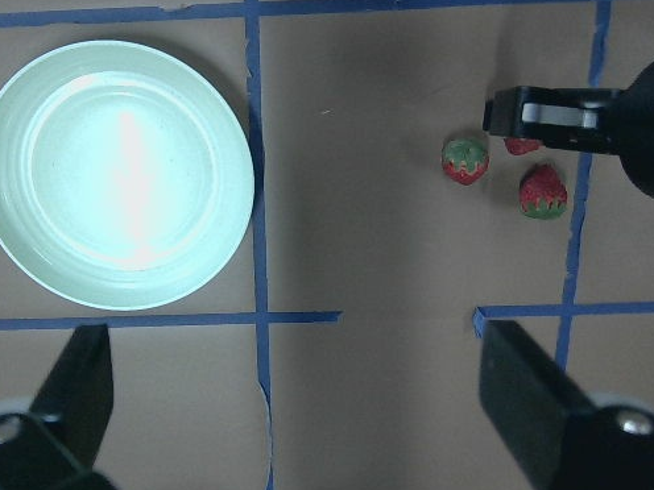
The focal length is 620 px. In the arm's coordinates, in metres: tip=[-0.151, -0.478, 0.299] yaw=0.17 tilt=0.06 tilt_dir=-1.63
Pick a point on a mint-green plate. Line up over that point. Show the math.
Mint-green plate: at (115, 178)
Where the gripper would land: (280, 134)
Offset right in the picture ≈ -0.123 m
Offset up in the picture ≈ -0.031 m
Picture right, in the arm's axes = (cos(yaw), sin(yaw)) = (cos(0.17), sin(0.17)) = (0.986, 0.169)
Picture up, in the arm's axes = (-sin(yaw), cos(yaw)) = (-0.169, 0.986)
Move = offset right × picture right + offset up × picture up = -0.123 × (0.986, 0.169) + (-0.031) × (-0.169, 0.986) = (-0.116, -0.051) m
Target = tip + move = (-0.151, -0.478) + (-0.116, -0.051) = (-0.267, -0.529) m
Length of the move = √((-0.116)² + (-0.051)²) = 0.127 m
Lined up already (within 0.02 m)? 0.127 ≥ 0.02, so no
